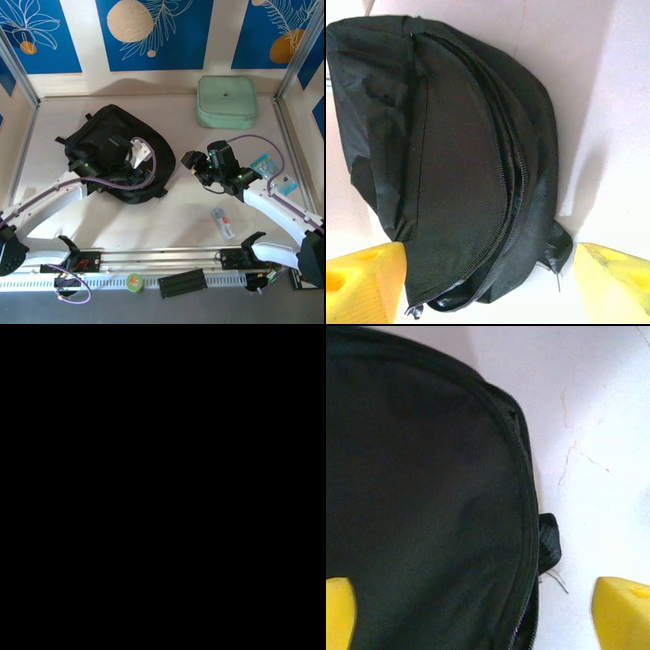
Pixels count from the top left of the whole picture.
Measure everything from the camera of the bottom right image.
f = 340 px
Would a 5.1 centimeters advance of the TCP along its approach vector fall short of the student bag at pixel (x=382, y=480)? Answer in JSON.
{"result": true}
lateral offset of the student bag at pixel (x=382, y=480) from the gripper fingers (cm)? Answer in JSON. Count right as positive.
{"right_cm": -5.7}
